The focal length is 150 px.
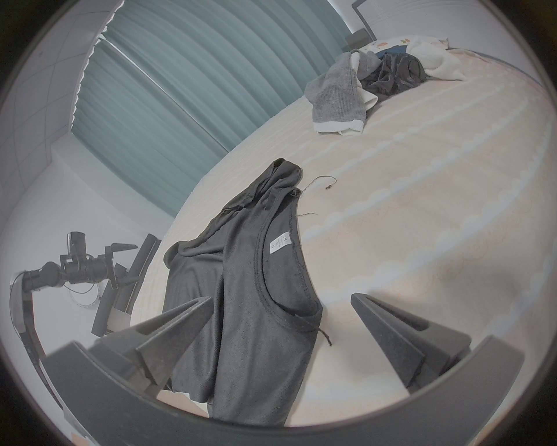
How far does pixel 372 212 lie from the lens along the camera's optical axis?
0.445ft

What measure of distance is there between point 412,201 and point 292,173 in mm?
191

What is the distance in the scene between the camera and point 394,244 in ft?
0.35

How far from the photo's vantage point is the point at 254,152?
576 mm

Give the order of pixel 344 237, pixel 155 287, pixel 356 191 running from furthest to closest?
pixel 155 287 → pixel 356 191 → pixel 344 237

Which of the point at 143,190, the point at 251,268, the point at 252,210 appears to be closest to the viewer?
the point at 251,268

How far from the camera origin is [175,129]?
1.31 m

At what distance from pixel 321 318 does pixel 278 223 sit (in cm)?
13.6

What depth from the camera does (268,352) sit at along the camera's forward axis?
0.12 metres

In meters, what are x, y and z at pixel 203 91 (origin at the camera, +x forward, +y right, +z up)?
(1.058, -0.713, 1.261)

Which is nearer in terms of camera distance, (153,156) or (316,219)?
(316,219)

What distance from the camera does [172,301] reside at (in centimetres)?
29.6

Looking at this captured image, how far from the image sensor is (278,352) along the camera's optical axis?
0.366ft

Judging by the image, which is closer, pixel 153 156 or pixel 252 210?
pixel 252 210

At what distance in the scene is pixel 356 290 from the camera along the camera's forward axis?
0.11 meters

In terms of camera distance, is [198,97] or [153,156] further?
[153,156]

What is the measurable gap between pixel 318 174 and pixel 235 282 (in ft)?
0.66

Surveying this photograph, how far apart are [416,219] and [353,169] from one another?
109mm

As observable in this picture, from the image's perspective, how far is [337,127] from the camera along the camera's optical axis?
0.25m

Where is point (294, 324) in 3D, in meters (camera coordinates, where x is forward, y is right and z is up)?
(0.120, 0.015, -0.092)

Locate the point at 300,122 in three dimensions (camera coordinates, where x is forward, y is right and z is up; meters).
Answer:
(0.453, 0.077, 0.340)

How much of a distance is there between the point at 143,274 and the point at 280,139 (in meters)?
2.40

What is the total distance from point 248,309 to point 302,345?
7.8 centimetres
